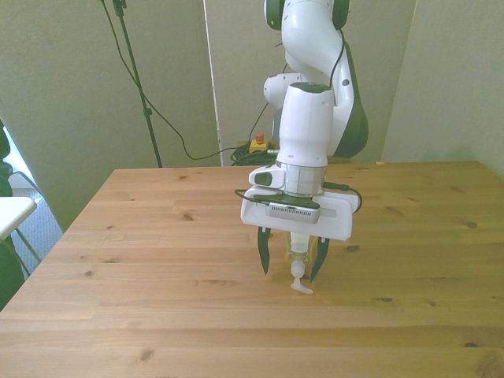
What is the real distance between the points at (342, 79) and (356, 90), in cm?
3.8
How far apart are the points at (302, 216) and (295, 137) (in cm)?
14.1
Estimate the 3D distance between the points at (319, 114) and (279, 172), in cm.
11.1
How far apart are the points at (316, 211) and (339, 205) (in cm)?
3.9
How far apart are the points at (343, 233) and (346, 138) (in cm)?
17.2
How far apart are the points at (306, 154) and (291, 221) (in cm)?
12.7
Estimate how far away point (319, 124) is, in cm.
47.8
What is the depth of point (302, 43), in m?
0.629
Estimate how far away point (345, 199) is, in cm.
51.5
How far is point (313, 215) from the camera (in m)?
0.535
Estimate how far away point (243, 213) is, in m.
0.568
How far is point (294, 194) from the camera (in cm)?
52.3
